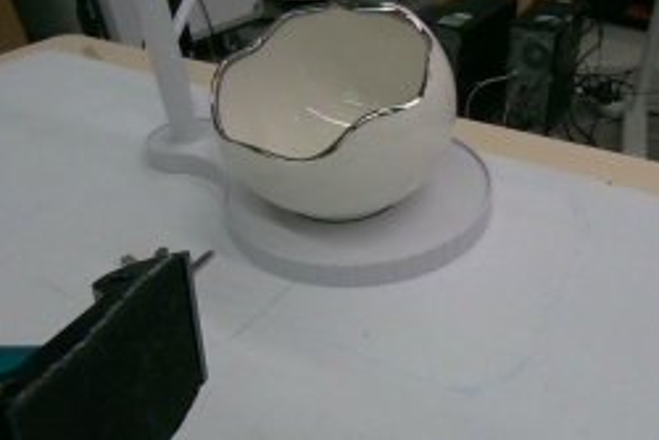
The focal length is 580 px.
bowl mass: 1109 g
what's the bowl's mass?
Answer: 1109 g
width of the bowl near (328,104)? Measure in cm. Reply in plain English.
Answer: My estimate is 13.1 centimeters.
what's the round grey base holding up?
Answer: a white bowl
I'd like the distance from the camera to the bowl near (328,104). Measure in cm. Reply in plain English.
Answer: About 36.9 centimeters.
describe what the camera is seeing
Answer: A white bowl with a wavy silver rim sits on a round light grey base on a white-covered table, with a dark gripper part at lower left and computer gear and cables behind.
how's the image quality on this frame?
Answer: It's a bit soft and grainy, with dull indoor lighting.
